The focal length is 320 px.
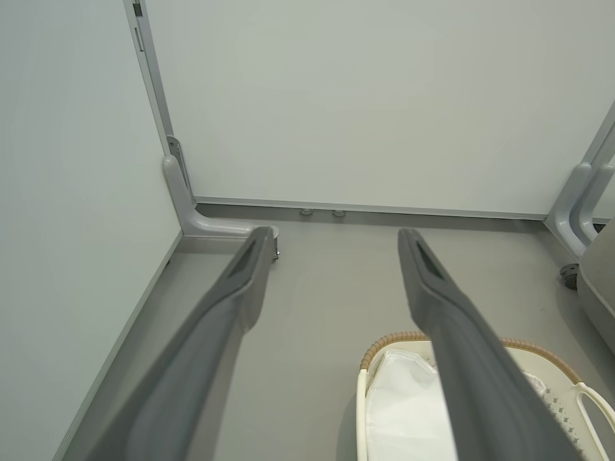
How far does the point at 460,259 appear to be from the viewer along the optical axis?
75.4 centimetres

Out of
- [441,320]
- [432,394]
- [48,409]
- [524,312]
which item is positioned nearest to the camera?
[441,320]

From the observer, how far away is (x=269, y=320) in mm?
621

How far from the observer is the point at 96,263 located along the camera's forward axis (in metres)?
0.434

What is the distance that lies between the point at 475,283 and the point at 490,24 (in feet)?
1.737

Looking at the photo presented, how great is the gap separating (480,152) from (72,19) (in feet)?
2.445

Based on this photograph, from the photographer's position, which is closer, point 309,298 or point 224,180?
point 309,298

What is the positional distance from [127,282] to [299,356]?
0.312 meters

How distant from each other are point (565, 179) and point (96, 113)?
37.65 inches

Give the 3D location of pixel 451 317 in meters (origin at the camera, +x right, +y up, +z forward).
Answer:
(0.034, -0.020, 0.071)

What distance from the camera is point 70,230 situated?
38.1cm

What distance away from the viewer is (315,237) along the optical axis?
80.7cm

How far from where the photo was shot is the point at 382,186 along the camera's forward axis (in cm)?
74.8

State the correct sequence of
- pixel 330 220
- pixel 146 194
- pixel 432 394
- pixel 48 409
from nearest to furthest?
pixel 48 409 → pixel 432 394 → pixel 146 194 → pixel 330 220

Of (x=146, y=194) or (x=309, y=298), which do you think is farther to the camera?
(x=309, y=298)

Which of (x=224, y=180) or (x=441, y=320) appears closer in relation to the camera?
(x=441, y=320)

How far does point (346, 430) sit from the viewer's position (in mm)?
475

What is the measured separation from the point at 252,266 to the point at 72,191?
39.9cm

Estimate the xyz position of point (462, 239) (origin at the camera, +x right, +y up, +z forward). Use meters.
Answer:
(0.417, -0.023, 0.811)

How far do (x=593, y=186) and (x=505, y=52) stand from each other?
1.410 ft

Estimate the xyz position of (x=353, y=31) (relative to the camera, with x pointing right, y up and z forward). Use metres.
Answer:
(0.084, 0.364, 0.547)

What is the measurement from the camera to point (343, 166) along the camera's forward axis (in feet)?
2.367

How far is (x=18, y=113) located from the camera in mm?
299
